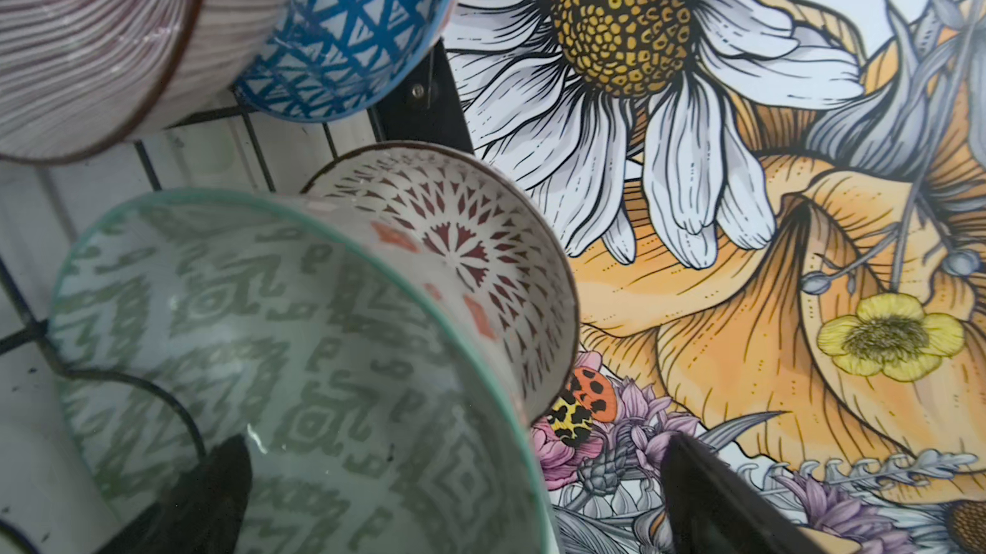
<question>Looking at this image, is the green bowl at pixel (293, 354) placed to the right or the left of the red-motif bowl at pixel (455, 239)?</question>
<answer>Left</answer>
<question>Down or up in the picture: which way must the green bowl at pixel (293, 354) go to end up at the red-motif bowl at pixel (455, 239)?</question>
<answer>Up</answer>
